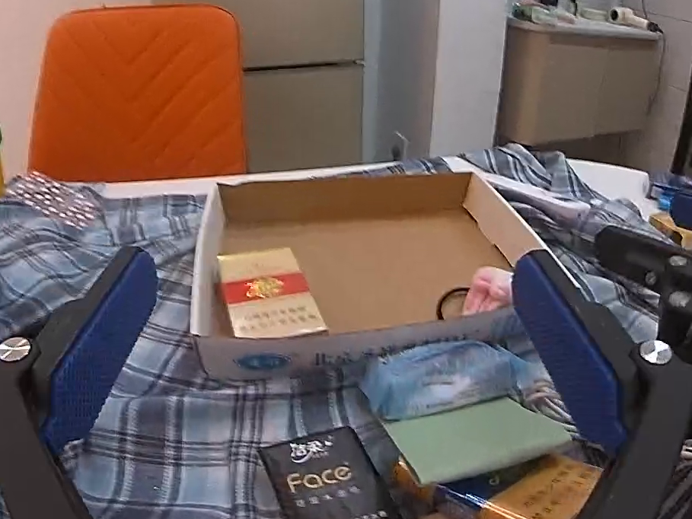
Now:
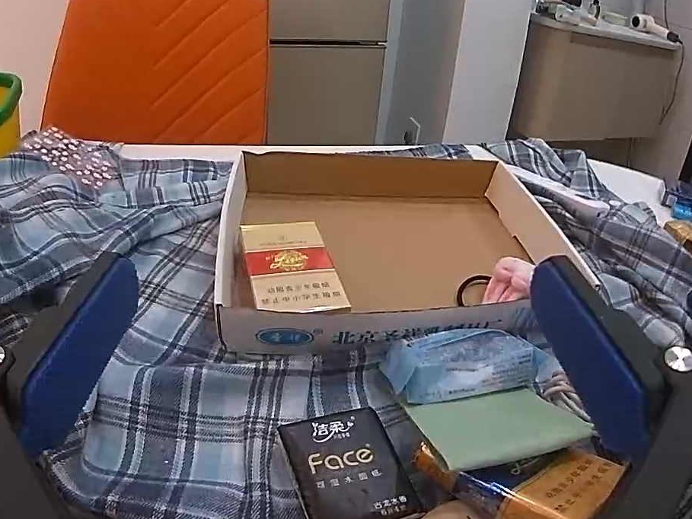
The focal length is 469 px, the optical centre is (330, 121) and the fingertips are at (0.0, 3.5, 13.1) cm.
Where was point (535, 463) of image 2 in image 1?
[514, 472]
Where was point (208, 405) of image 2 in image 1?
[192, 432]
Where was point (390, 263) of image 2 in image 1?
[368, 282]
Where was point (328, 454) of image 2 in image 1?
[306, 473]
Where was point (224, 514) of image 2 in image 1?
out of view
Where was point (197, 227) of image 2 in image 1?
[178, 260]
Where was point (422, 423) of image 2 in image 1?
[398, 439]
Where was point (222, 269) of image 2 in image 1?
[200, 300]
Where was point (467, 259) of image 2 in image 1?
[446, 271]
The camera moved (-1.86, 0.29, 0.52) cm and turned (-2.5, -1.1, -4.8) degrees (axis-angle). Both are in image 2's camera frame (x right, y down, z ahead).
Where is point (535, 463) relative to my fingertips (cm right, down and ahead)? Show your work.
Match in image 1: (514, 472)
Lens distortion: too large to triangulate
Estimated depth ≈ 14.5 cm
Right of the camera ≈ 8.7 cm
Down from the camera ≈ 14.6 cm
Offset = (right, down, depth) - fingertips = (8.7, 14.6, 14.5) - (0.0, 3.5, 13.1) = (8.7, 11.1, 1.4) cm
Would closing now pinch that exact spot? no
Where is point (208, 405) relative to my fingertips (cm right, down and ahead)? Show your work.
Match in image 1: (192, 432)
Lens distortion: too large to triangulate
Estimated depth ≈ 20.1 cm
Right of the camera ≈ -6.2 cm
Down from the camera ≈ 14.5 cm
Offset = (right, down, depth) - fingertips = (-6.2, 14.5, 20.1) - (0.0, 3.5, 13.1) = (-6.2, 11.0, 7.0) cm
Would closing now pinch that exact spot? no
